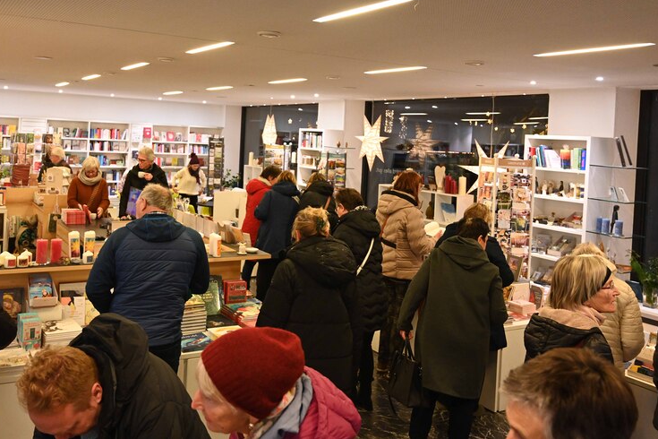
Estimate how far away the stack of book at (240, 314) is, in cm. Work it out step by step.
Endpoints: (219, 312), (259, 312)
Real size: about 29.4 cm
Apparent size = 259 - 219 = 40 px
Focal length: about 620 px
Distance from the camera = focal length * real size / apparent size = 620 * 29.4 / 40 = 455.7 cm
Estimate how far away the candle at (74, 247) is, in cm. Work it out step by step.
Endpoints: (74, 230), (75, 260)
Real size: about 22.4 cm
Apparent size = sqrt((75 - 74)^2 + (260 - 230)^2) = 30 px
Distance from the camera = focal length * real size / apparent size = 620 * 22.4 / 30 = 462.9 cm
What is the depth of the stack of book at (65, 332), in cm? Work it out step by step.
Endpoints: (43, 332), (82, 330)
Real size: about 23.4 cm
Apparent size = sqrt((82 - 43)^2 + (332 - 330)^2) = 39 px
Distance from the camera = focal length * real size / apparent size = 620 * 23.4 / 39 = 372.0 cm
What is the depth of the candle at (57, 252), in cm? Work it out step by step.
Endpoints: (57, 237), (56, 264)
Real size: about 18.9 cm
Apparent size = sqrt((57 - 56)^2 + (264 - 237)^2) = 27 px
Distance from the camera = focal length * real size / apparent size = 620 * 18.9 / 27 = 434.0 cm
